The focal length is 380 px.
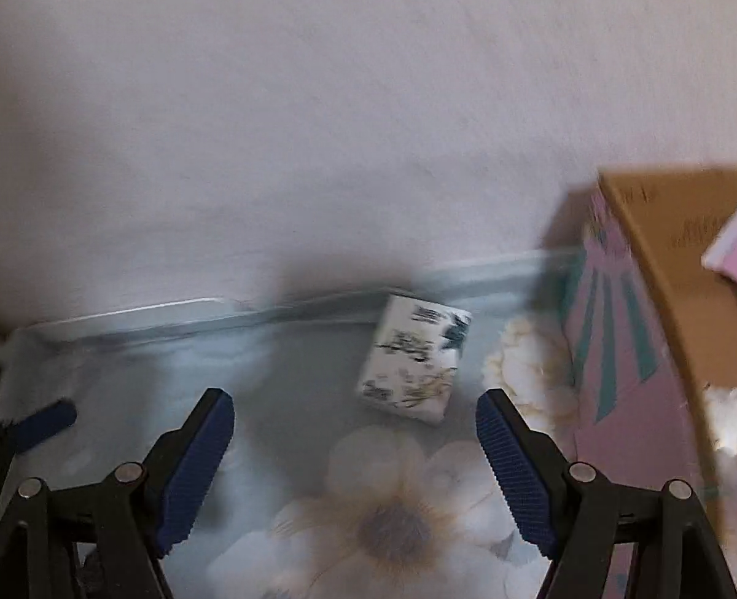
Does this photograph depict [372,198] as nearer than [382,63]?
No

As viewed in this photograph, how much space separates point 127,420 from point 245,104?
0.234 metres

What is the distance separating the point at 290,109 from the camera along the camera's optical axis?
0.368 ft

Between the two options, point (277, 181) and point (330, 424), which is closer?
point (277, 181)

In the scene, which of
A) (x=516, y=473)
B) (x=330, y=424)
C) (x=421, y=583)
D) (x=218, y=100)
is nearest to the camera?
(x=516, y=473)

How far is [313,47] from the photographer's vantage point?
0.307 feet

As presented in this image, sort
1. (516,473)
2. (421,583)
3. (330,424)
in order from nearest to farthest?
(516,473)
(421,583)
(330,424)

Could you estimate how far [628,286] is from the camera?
0.113 metres

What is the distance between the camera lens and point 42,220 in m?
0.144

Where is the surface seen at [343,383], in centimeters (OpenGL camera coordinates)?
(-1.3, -4.6, -20.3)

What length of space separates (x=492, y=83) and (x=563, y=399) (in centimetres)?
15.2

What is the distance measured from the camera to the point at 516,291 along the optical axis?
0.197m

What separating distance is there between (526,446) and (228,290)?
174mm

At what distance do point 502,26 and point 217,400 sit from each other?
14.0cm

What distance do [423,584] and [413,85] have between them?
20.7 cm

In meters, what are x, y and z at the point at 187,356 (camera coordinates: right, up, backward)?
(-0.124, -0.040, -0.236)

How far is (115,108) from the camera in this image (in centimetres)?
11.0

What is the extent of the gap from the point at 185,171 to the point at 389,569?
0.203m

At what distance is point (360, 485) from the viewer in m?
0.173

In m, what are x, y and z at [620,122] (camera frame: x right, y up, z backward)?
(0.099, 0.067, -0.110)

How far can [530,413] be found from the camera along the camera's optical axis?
0.172m

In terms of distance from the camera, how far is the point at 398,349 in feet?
0.608

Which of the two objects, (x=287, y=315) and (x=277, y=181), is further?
(x=287, y=315)
